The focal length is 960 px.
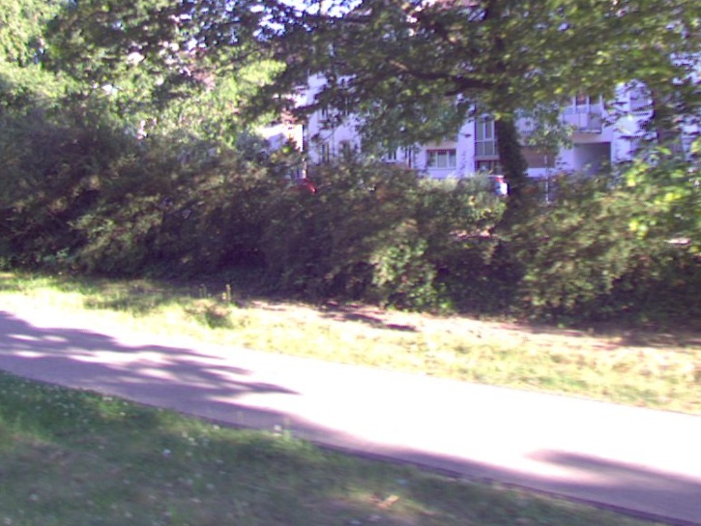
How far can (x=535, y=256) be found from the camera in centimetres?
945

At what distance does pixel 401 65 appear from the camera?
40.4 ft

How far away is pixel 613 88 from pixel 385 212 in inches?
165

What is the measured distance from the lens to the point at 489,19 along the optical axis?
1049cm

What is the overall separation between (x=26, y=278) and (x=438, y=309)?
5.66m

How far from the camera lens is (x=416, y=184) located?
9887 mm

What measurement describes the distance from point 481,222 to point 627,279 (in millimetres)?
1770

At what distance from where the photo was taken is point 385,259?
9.38 meters

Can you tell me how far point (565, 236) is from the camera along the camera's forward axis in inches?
366

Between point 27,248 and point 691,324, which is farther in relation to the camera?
point 27,248

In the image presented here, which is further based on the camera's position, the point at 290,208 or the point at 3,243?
the point at 3,243

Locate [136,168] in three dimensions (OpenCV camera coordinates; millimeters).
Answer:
(-2751, -1178, 12262)

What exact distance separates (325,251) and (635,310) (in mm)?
3485

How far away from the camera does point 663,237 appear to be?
8.47 m

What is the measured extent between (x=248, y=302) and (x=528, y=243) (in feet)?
9.05

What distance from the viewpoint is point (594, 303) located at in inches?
334

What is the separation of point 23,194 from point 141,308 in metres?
4.86

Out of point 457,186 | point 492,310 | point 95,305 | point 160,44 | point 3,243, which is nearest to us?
point 492,310

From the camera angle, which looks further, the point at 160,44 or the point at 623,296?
the point at 160,44

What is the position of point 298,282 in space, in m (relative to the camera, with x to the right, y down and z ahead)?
(-0.58, 0.20, 10.49)

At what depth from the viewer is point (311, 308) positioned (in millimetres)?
9003

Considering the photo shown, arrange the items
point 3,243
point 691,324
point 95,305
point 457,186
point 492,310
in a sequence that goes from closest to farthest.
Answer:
1. point 691,324
2. point 492,310
3. point 95,305
4. point 457,186
5. point 3,243

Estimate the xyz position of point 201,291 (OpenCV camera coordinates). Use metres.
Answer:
(-1.59, 0.29, 10.21)
